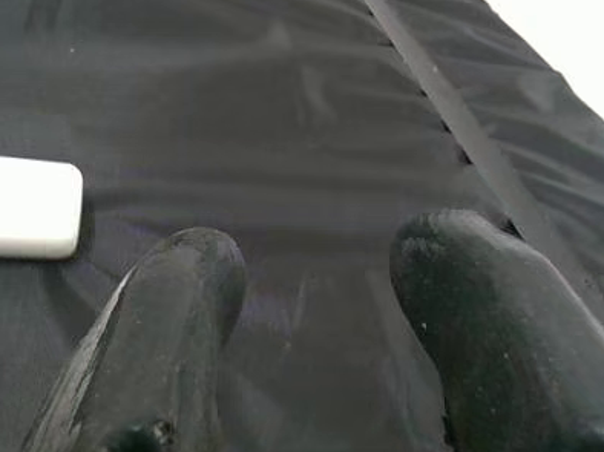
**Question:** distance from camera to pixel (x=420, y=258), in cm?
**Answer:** Approximately 9.4 centimeters.

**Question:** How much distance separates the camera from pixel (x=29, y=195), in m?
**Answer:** 0.178 meters.

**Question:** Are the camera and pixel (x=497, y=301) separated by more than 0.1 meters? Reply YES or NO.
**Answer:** NO

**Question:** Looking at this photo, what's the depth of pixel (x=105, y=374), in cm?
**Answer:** 6.2 centimeters.

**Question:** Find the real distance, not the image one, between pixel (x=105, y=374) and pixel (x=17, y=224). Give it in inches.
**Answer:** They're about 5.0 inches apart.

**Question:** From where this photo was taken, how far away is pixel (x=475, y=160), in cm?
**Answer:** The camera is 28.6 centimeters from pixel (x=475, y=160).

